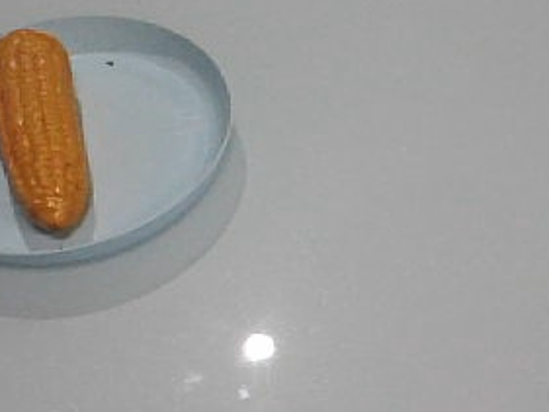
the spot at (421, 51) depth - 58.7 centimeters.
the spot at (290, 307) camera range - 47.2 centimeters.
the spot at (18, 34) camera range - 55.6 centimeters.
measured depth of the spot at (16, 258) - 49.5 centimeters.
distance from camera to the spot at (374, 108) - 55.7 centimeters.
